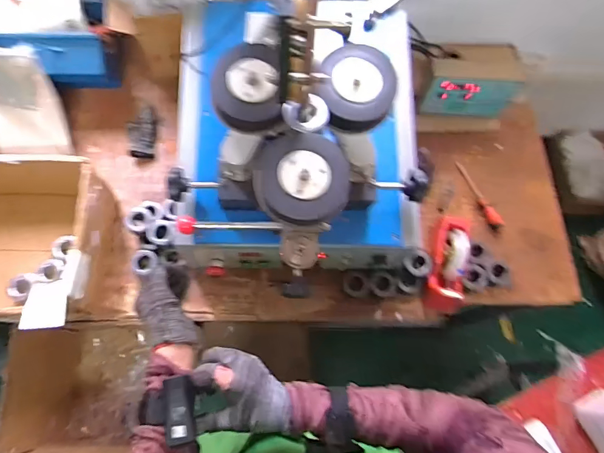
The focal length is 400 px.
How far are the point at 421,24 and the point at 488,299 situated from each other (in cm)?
77.2

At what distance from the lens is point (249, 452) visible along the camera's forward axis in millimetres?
532

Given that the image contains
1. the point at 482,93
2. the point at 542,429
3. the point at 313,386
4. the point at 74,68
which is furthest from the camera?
the point at 482,93

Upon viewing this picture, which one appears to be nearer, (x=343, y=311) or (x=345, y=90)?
(x=345, y=90)

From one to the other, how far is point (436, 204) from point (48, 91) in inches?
39.17

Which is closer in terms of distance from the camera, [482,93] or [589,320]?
[482,93]

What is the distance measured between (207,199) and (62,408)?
0.70 meters

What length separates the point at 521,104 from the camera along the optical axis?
1.01 meters

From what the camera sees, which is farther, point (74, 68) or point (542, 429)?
point (74, 68)

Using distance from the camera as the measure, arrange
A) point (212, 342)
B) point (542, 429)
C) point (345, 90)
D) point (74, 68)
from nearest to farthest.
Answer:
point (345, 90) → point (542, 429) → point (74, 68) → point (212, 342)

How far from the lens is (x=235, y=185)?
736mm

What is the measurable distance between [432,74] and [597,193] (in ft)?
3.24

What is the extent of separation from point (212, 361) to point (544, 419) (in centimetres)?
73.8

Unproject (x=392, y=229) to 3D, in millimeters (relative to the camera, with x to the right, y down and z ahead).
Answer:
(178, 7, 797)

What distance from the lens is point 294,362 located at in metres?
1.40

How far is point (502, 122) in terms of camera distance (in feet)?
3.46

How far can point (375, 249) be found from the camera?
32.43 inches

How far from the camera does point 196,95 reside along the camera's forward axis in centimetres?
82.5

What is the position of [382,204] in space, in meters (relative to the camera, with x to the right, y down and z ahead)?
(0.154, -0.043, 0.776)

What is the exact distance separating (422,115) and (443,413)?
79.5 cm

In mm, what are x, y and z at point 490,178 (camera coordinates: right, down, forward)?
(520, -132, 1128)

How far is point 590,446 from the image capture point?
0.82m

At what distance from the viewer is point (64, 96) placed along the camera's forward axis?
1007mm
